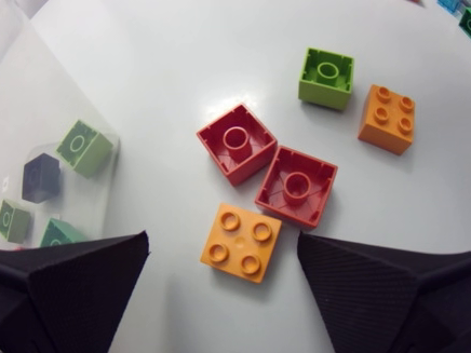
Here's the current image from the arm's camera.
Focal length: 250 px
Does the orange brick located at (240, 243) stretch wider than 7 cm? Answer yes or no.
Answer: no
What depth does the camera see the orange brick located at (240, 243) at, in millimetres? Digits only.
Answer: 112
